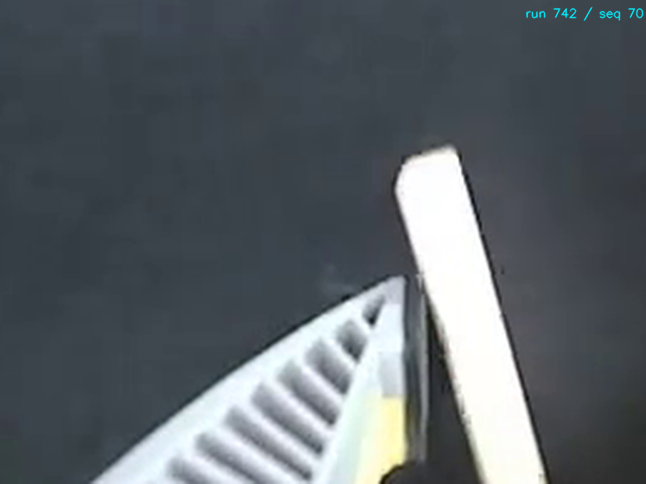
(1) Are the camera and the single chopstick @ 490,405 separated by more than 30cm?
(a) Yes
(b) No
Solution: (b) No
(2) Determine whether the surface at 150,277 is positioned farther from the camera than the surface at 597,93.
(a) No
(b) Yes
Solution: (b) Yes
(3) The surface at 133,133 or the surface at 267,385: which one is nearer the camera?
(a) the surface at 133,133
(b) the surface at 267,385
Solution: (b) the surface at 267,385
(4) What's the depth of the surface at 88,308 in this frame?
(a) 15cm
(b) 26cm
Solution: (a) 15cm
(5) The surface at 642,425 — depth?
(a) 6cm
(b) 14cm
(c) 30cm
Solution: (b) 14cm
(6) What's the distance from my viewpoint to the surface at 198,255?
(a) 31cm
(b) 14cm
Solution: (b) 14cm
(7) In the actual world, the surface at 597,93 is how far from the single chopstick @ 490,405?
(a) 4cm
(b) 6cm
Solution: (a) 4cm
